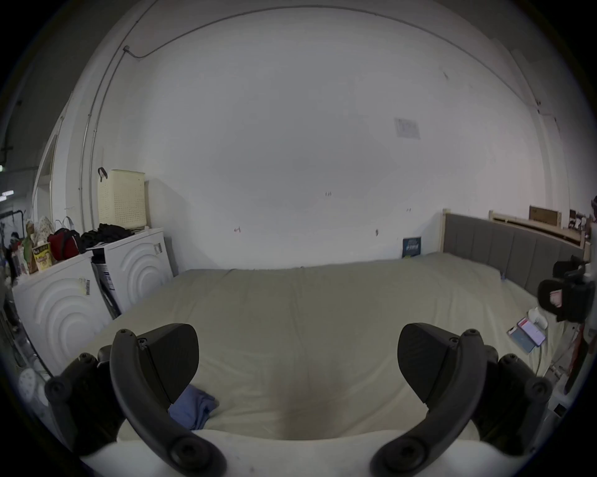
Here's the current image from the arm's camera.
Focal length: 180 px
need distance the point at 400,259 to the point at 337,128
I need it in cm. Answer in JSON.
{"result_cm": 90.6}
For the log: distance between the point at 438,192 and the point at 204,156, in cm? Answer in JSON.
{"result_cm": 179.1}
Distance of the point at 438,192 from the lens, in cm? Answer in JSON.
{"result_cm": 106.9}
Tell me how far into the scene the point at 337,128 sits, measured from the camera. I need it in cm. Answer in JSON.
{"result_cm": 100.5}
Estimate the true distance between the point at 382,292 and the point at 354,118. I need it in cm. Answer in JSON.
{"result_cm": 108.7}
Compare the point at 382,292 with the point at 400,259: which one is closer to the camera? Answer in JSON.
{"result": "point at 382,292"}
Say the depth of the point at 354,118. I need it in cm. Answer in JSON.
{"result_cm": 97.6}
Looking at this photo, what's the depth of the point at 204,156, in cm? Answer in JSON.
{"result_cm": 107.2}
